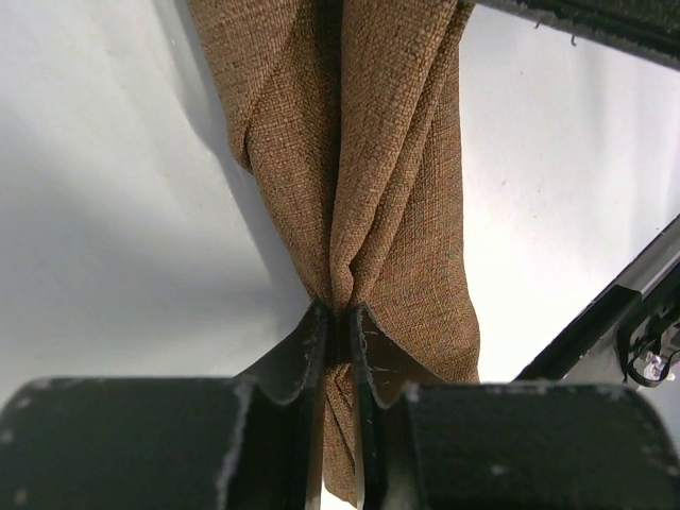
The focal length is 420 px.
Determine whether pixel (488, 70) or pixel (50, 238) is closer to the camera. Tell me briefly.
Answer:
Pixel (50, 238), by the look of it.
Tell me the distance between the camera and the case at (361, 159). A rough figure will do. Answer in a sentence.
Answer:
The depth is 12 centimeters.
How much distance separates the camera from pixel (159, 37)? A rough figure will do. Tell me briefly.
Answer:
Somewhere near 10 centimeters.
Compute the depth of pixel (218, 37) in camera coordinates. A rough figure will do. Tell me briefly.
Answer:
Roughly 10 centimeters from the viewpoint.
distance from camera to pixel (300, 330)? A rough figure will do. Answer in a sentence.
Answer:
Pixel (300, 330) sits about 11 centimeters away.
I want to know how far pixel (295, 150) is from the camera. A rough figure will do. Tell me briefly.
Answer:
About 12 centimeters.
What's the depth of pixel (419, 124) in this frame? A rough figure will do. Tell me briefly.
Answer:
12 centimeters from the camera.
